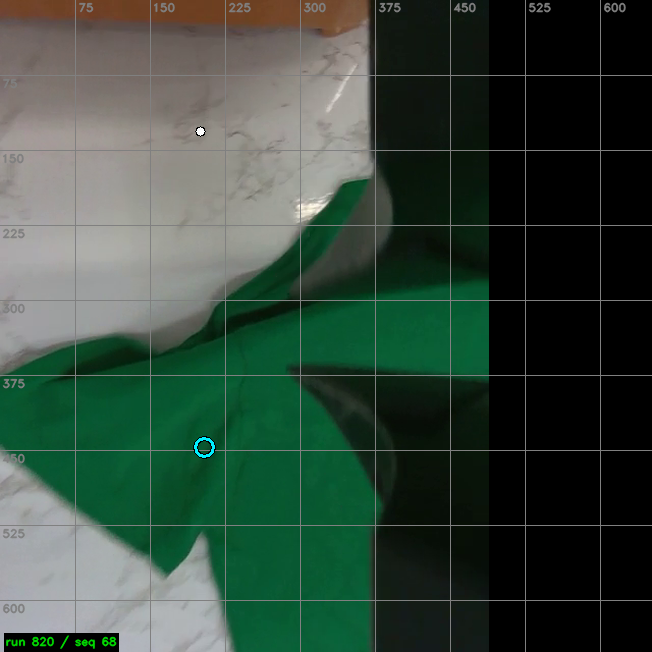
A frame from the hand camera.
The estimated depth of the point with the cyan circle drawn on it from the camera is 24cm.
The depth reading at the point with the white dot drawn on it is 23cm.
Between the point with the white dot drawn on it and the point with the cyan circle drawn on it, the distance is 19cm.
